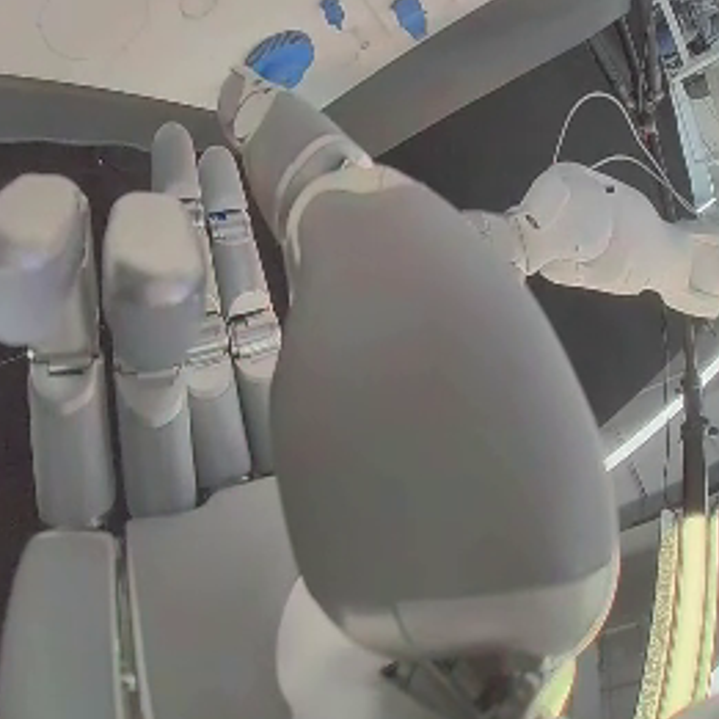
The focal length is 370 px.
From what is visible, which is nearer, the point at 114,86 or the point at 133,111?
the point at 114,86

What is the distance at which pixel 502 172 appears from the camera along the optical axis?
73.2 centimetres

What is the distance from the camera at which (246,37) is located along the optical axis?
0.701ft

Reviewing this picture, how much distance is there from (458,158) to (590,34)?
0.36 meters

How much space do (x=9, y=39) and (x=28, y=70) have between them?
29mm

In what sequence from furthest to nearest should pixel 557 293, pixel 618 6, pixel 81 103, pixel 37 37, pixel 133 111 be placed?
pixel 557 293, pixel 618 6, pixel 133 111, pixel 81 103, pixel 37 37

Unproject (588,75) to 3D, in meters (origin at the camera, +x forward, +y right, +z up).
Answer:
(0.602, 0.502, 0.443)

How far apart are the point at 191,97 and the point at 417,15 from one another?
197 millimetres

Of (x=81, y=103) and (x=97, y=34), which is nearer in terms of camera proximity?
(x=97, y=34)

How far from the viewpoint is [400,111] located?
54.7 cm

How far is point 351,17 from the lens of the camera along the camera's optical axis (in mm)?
243

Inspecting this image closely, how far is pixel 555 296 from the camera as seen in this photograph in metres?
1.06

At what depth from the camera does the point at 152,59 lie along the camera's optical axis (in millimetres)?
186

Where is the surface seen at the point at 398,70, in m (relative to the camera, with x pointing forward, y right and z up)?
(0.385, 0.053, 0.274)

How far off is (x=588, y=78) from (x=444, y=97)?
1.141ft

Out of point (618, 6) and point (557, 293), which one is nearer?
point (618, 6)

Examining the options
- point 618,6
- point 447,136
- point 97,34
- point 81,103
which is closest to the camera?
point 97,34

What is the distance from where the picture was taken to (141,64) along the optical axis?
0.612ft

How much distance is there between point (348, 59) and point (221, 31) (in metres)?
0.15

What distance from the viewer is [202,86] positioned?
0.810 ft

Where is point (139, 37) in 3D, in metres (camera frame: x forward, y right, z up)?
(0.162, -0.136, 0.154)

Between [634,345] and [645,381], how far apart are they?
0.14 meters

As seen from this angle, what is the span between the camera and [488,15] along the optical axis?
1.085 feet
